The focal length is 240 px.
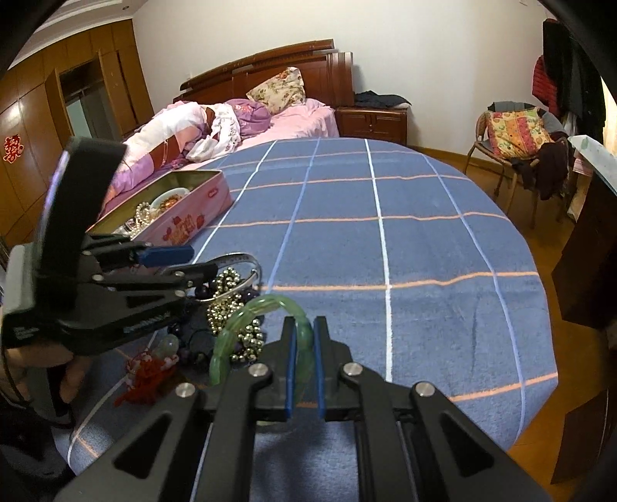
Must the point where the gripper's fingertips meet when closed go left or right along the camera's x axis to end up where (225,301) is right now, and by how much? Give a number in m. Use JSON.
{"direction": "left", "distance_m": 0.056}

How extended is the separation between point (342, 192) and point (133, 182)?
1.00 meters

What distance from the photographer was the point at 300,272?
0.19 meters

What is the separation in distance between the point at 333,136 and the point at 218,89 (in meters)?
1.33

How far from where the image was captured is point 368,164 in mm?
314

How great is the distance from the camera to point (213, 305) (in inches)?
6.64

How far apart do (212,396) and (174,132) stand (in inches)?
46.29

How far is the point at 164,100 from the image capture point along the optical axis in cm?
214.6

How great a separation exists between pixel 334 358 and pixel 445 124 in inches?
85.71

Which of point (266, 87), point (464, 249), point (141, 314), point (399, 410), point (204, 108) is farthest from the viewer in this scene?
point (266, 87)

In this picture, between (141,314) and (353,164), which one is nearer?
(141,314)

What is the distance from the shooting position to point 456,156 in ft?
5.20

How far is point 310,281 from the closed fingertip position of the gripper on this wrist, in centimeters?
5.9

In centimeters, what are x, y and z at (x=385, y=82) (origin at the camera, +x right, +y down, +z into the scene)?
(69.2, -147.8, 140.8)

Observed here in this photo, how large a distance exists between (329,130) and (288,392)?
64.43 inches

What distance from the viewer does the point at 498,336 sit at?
0.11 metres

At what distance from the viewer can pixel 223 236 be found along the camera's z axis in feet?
0.82

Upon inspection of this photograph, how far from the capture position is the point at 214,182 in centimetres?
26.5

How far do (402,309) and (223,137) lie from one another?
113.9cm

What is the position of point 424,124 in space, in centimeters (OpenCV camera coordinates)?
(104.3, -117.2, 154.2)

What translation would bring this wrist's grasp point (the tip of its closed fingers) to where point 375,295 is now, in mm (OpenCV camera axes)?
(52, -14, 33)

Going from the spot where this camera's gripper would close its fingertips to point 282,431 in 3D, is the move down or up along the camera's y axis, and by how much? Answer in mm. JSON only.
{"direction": "down", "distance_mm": 53}

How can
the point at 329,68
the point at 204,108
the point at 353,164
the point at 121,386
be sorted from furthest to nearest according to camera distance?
the point at 329,68, the point at 204,108, the point at 353,164, the point at 121,386

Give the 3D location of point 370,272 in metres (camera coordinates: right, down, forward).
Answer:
(0.054, 0.006, 0.178)

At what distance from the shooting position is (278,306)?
0.402 feet

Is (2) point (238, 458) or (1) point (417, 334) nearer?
(2) point (238, 458)

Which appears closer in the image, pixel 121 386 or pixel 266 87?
pixel 121 386
